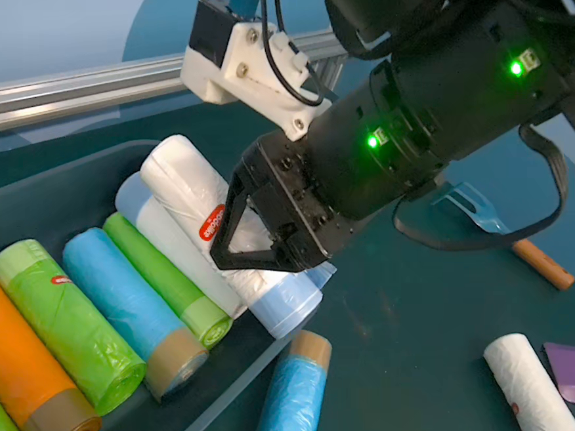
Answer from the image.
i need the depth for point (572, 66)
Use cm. Close to 15.9cm.
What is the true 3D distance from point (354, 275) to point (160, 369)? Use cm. My estimate is 25.2cm.
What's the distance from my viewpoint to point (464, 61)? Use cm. Looks like 16.8cm.
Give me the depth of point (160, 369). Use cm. Maybe 31.7cm.
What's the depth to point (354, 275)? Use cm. Estimated at 50.0cm.
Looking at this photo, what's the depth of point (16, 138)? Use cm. Looks like 46.7cm.
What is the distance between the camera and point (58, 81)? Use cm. About 44.4cm.
